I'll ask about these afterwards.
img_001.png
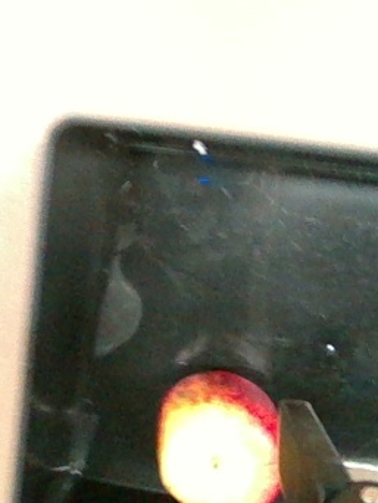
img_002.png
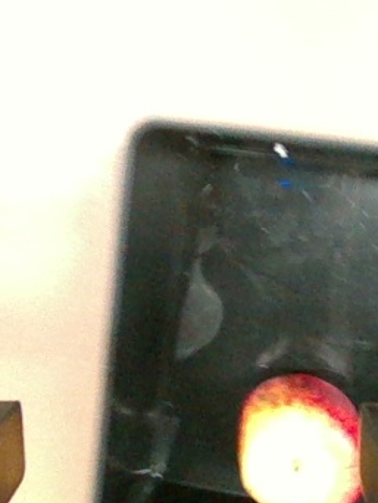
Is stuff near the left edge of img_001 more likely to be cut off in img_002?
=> no
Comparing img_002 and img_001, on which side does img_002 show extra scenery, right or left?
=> left
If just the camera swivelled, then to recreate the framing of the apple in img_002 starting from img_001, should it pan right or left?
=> left
